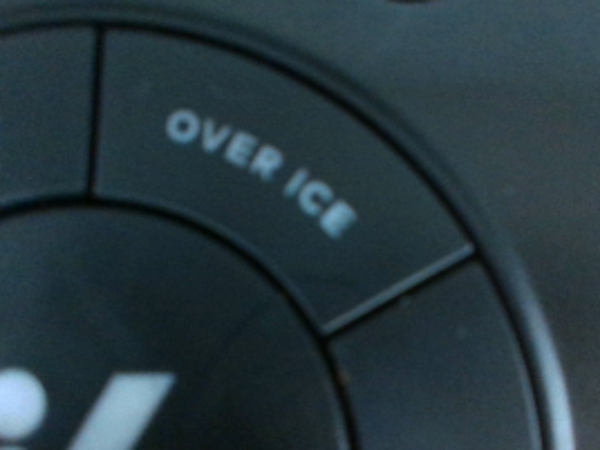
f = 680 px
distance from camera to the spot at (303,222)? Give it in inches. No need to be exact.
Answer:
approximately 2in
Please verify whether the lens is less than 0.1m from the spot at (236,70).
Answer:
yes
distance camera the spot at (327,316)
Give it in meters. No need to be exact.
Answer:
approximately 0.05m
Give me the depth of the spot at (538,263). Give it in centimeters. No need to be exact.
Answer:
approximately 5cm
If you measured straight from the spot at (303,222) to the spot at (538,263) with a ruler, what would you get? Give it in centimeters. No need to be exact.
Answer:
approximately 2cm
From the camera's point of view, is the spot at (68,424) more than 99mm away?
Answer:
no
